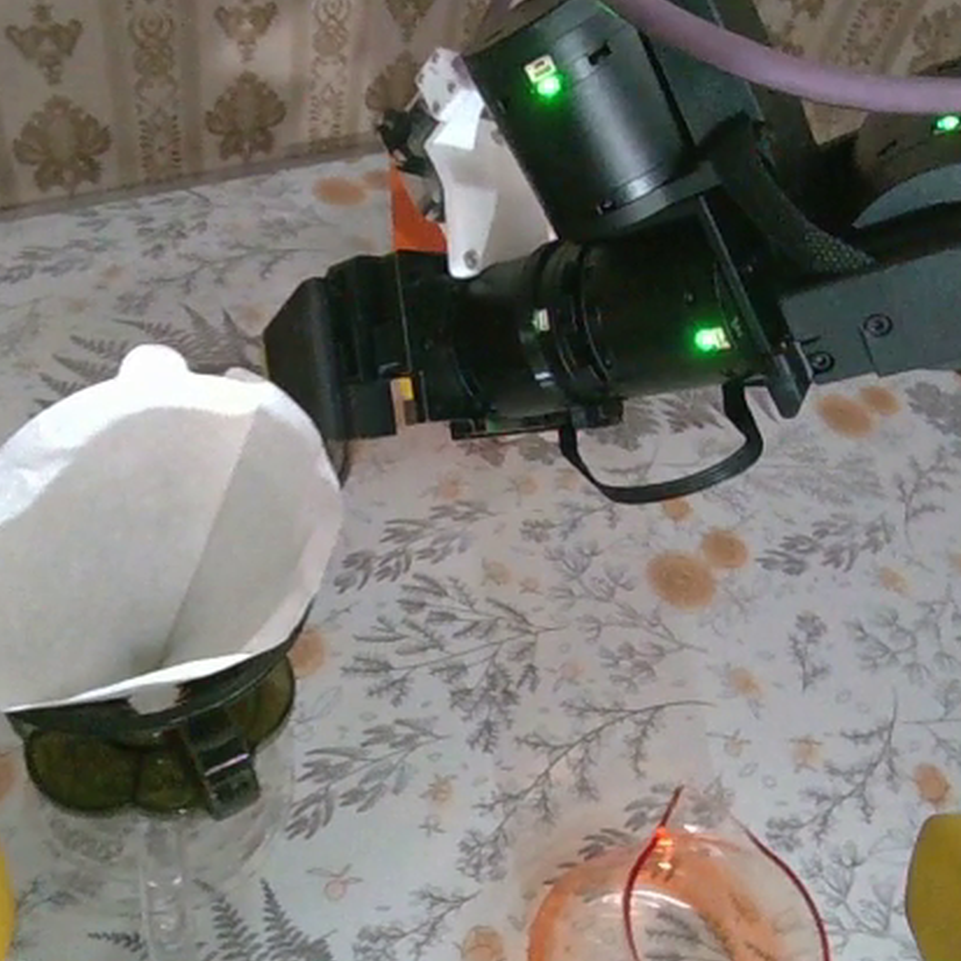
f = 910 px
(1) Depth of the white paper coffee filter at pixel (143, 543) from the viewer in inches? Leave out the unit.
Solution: 11.1
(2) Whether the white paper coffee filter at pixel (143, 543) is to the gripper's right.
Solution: No.
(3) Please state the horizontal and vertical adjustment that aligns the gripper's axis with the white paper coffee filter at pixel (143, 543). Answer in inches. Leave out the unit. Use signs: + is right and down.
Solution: -3.7, 2.1
